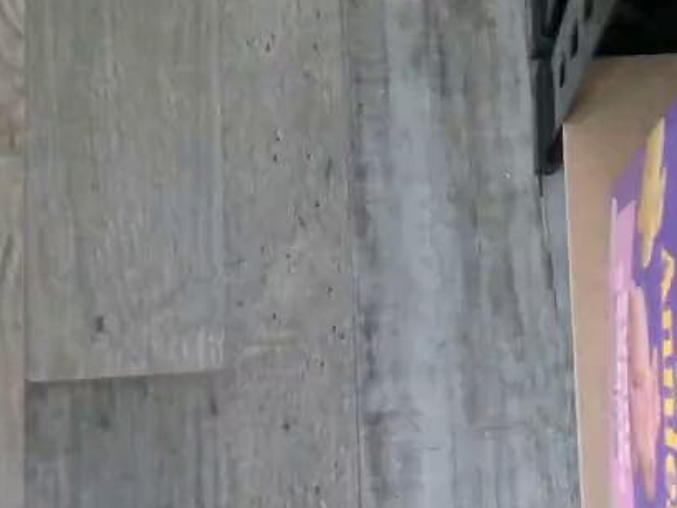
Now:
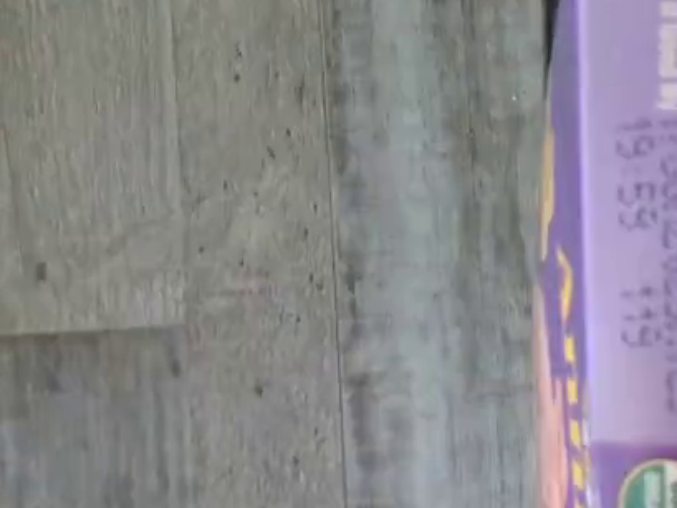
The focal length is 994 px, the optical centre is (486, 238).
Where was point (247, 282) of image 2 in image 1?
[279, 332]
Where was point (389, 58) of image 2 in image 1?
[404, 143]
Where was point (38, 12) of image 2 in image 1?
[106, 103]
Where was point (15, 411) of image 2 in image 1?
[70, 447]
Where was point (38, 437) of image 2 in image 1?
[91, 470]
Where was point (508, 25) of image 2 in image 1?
[504, 116]
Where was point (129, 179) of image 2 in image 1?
[179, 243]
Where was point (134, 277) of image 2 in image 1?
[181, 327]
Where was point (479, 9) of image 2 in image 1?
[479, 103]
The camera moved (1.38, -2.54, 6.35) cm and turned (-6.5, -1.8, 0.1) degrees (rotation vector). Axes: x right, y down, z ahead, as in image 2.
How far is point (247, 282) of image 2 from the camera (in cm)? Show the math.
Same point in image 1: (279, 332)
Lens distortion: small
Corrected for the turn = (279, 332) rotated by (6.5, 1.8, -0.1) degrees = (312, 219)
Shift in x = 312 - 247 = 65 px
Pixels from centre = 312 - 486 = -174 px
Depth = (focal length · move right - pixels from centre · move ahead) / shift = (994 · 1.38 - (-174) · 6.35) / 65 = (1371.72 - (-1104.9)) / 65 = 2476.62 / 65 = 38.1 cm
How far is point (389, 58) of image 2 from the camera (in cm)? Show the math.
Same point in image 1: (404, 143)
Lens distortion: small
Corrected for the turn = (404, 143) rotated by (6.5, 1.8, -0.1) degrees = (434, 28)
Shift in x = 434 - 389 = 45 px
Pixels from centre = 434 - 486 = -52 px
Depth = (focal length · move right - pixels from centre · move ahead) / shift = (994 · 1.38 - (-52) · 6.35) / 45 = (1371.72 - (-330.2)) / 45 = 1701.92 / 45 = 37.8 cm
